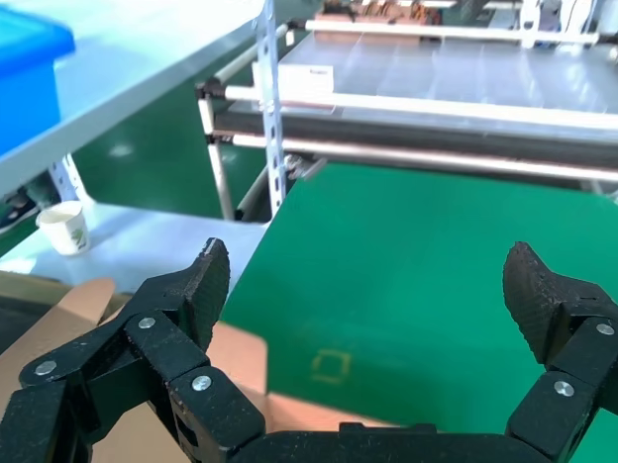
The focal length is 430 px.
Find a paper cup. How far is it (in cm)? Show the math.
Location: (59, 221)
Opposite edges: (56, 203), (69, 254)
Span in pixels = √((69 - 56)² + (254 - 203)²) = 53 px
True span ≈ 9.4 cm
Distance from the camera = focal length × true span / span in pixels = 430 × 9.4 / 53 = 76.3 cm
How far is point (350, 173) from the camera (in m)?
0.75
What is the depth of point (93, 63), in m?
0.40
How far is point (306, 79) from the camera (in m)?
1.01
